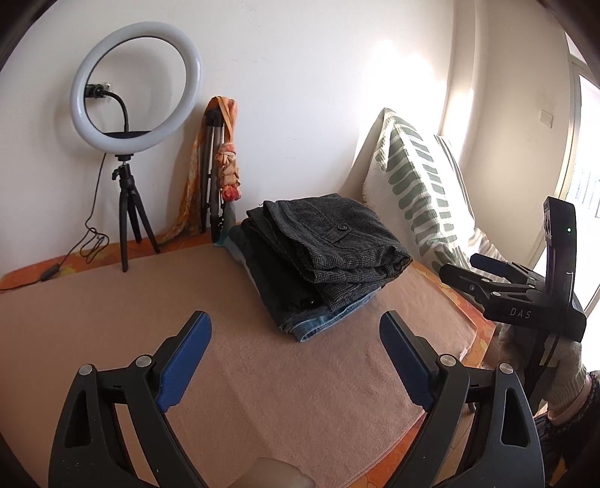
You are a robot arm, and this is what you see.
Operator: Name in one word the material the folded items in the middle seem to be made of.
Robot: Fabric
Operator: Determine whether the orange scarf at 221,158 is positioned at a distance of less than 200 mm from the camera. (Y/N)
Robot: N
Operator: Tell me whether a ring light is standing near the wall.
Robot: Yes, there is one.
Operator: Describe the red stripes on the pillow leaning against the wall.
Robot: The stripes on the pillow are green, not red.
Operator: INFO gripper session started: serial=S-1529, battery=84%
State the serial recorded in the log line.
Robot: S-1529
